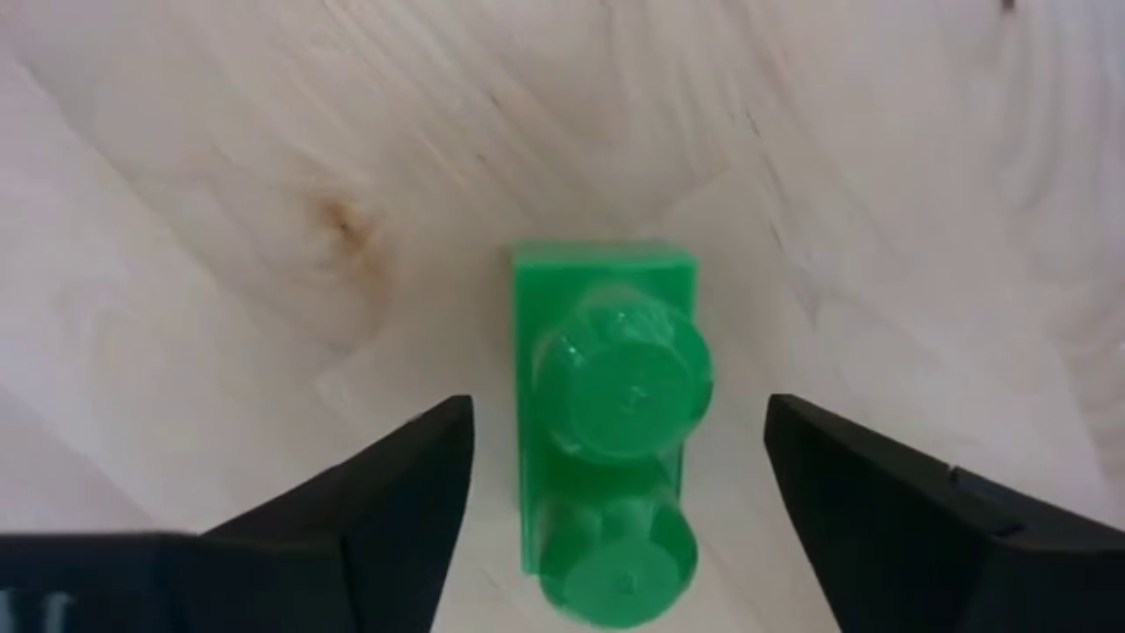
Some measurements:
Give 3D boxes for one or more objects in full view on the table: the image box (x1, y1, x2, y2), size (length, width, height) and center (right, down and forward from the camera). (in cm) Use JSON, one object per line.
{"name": "green toy block", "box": [513, 243, 712, 628], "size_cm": [5.8, 3.0, 3.8], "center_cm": [0.6, 1.7, 10.2]}

